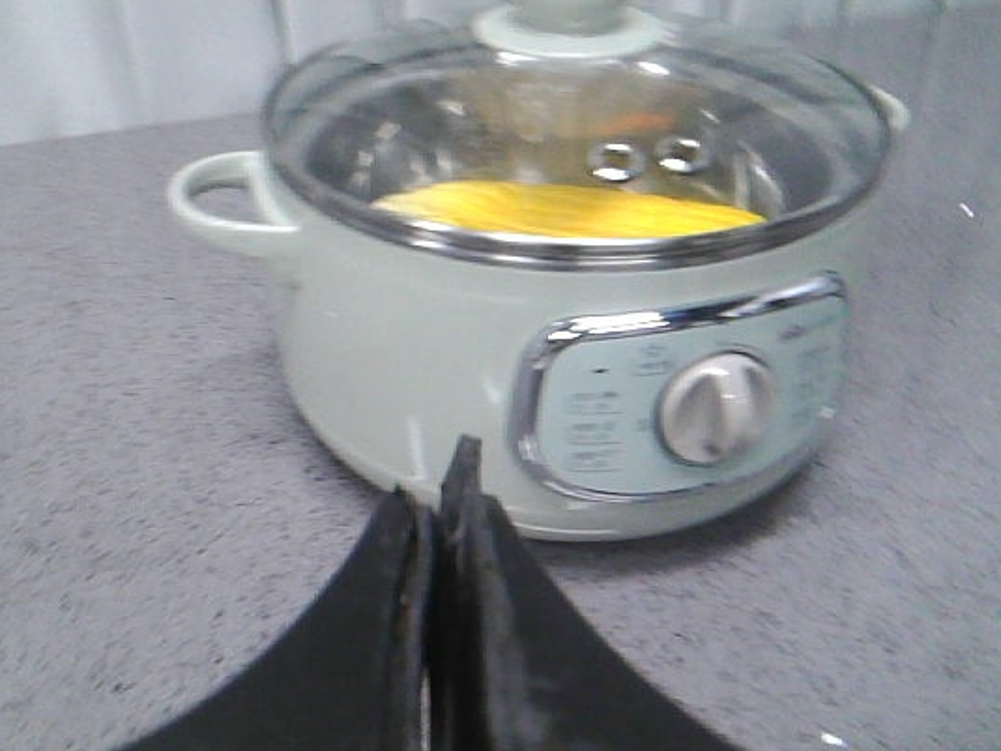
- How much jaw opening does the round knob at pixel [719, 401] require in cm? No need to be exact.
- around 4 centimetres
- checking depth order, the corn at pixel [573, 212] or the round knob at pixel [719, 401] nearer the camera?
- the round knob
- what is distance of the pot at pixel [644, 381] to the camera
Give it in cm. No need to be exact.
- around 28 centimetres
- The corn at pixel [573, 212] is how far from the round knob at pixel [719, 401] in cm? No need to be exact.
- around 13 centimetres
